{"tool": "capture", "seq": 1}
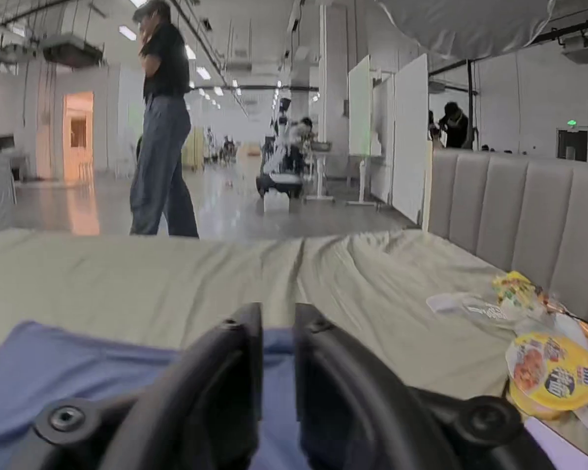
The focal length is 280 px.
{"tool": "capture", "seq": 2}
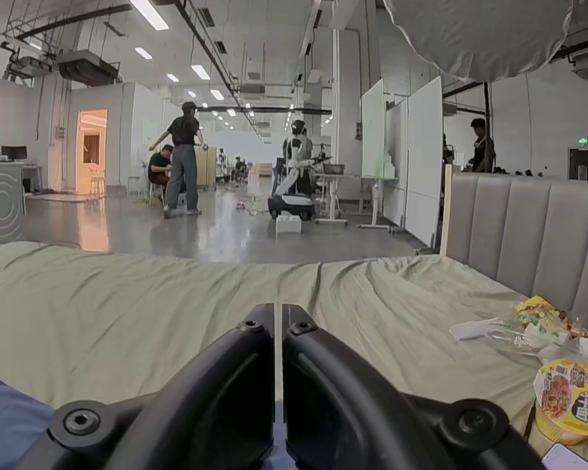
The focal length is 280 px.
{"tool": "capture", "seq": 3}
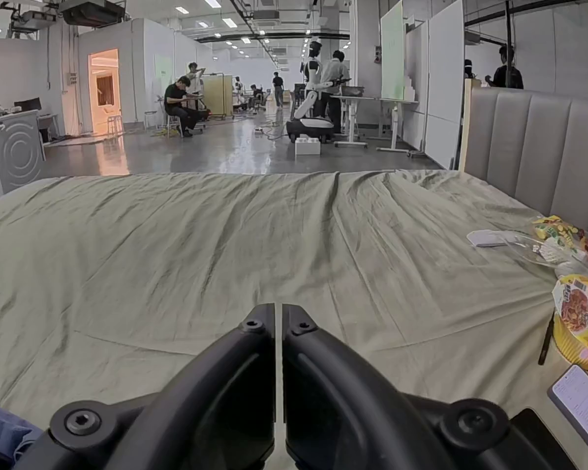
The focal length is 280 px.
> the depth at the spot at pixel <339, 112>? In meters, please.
3.98
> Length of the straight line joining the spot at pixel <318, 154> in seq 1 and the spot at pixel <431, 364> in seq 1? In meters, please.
3.89
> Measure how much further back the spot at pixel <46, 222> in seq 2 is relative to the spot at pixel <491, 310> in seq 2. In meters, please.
2.64
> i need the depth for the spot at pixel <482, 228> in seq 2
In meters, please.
0.84
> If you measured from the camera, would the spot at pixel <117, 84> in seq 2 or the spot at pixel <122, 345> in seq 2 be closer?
spot at pixel <122, 345> in seq 2
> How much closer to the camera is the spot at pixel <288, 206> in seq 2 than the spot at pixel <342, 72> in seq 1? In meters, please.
1.27
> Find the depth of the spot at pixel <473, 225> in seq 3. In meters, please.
0.59
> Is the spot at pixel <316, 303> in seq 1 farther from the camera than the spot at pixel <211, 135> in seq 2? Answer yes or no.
no
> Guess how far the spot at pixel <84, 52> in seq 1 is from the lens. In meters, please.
4.35
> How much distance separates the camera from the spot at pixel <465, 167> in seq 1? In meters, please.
0.84
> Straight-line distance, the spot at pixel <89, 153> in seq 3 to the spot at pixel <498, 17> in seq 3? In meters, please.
10.64
